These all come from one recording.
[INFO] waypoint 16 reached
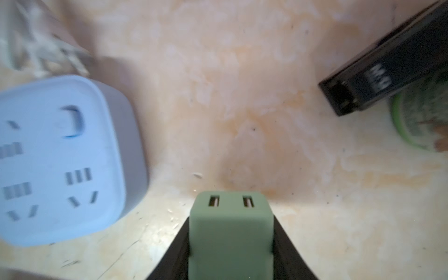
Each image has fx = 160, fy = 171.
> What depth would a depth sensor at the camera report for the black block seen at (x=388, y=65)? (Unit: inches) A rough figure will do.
About 3 inches from the camera.
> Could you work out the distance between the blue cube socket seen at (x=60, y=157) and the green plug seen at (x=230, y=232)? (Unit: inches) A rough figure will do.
About 5 inches.
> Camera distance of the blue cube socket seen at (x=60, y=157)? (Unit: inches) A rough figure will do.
Roughly 4 inches from the viewpoint.
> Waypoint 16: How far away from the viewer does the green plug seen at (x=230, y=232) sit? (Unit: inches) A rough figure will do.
The camera is 3 inches from the green plug seen at (x=230, y=232).
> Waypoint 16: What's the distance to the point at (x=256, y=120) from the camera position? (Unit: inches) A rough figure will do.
Around 5 inches.
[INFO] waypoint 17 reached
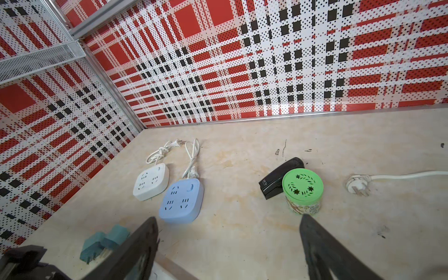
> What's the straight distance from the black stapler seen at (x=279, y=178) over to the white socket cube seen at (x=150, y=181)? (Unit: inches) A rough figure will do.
The distance is about 14 inches.
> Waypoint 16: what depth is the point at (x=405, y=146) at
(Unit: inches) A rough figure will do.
It's roughly 5 inches from the lens.
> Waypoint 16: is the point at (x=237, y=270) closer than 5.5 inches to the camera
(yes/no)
Yes.
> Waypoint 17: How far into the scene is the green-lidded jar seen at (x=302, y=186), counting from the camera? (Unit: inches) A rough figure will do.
Depth: 11 inches.
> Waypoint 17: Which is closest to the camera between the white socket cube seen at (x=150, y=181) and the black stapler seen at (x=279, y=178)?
Looks like the black stapler.
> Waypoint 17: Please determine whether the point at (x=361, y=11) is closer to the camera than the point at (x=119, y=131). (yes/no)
Yes.
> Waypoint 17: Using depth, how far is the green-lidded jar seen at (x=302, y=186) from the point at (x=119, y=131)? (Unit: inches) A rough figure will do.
It's about 35 inches.
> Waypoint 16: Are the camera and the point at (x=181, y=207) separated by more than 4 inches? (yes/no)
Yes.
